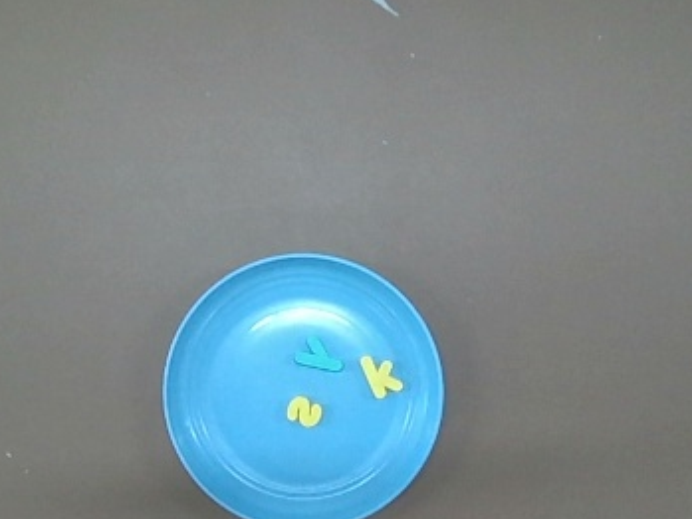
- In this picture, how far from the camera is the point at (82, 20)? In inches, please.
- 22.2in
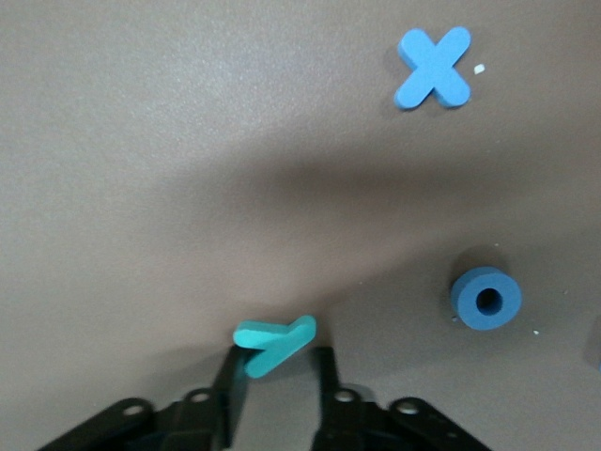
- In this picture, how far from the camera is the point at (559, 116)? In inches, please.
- 5.1in
